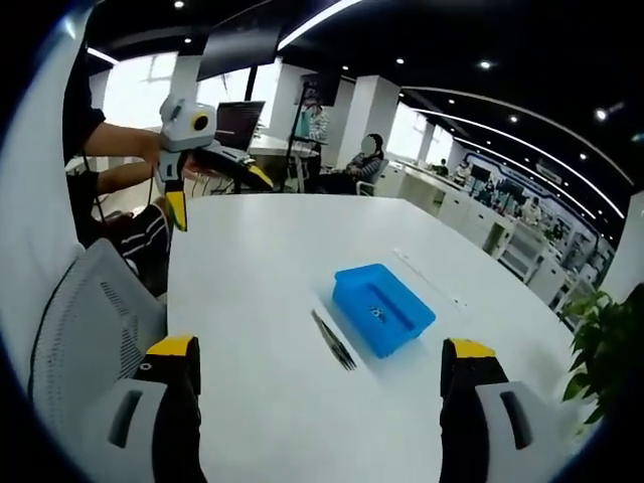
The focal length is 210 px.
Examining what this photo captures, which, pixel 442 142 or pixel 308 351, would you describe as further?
pixel 442 142

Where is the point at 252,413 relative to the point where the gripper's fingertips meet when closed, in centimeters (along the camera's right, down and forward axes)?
(-8.7, 13.4, 5.6)

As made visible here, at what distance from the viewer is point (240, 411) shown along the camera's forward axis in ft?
0.59

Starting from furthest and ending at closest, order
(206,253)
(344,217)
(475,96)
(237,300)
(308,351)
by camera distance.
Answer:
(475,96)
(344,217)
(206,253)
(237,300)
(308,351)

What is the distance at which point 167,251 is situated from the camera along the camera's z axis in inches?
29.33

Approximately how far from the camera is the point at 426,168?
5016 millimetres

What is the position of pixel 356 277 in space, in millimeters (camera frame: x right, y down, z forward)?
(65, 60, 405)

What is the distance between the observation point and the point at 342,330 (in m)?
0.33

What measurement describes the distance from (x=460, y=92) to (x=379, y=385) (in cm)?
451.6

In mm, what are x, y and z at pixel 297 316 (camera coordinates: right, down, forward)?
(-42, 116, 334)

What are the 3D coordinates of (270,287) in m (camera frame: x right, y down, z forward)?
(-0.097, 0.076, 0.377)

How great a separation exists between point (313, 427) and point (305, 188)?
2.45 metres

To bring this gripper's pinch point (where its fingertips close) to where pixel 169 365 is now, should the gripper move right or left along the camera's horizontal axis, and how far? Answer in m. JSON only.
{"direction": "left", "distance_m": 0.073}

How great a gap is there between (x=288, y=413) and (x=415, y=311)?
0.912 ft

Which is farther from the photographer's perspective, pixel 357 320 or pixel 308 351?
pixel 357 320

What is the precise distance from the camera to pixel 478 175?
13.238ft

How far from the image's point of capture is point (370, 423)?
0.639 feet

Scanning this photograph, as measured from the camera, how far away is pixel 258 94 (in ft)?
10.91

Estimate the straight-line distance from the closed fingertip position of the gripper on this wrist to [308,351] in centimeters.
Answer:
18.2

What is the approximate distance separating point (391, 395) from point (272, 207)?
61.8 centimetres

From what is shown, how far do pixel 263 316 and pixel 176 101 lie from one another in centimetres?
34.3

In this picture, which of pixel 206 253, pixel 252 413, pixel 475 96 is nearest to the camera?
pixel 252 413

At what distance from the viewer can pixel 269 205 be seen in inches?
27.25

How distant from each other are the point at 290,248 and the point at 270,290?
0.498ft

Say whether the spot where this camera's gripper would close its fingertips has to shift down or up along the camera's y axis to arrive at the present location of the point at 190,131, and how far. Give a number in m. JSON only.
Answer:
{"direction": "up", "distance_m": 0.212}

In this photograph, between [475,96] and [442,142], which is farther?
[442,142]

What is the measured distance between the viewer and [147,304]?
0.23 meters
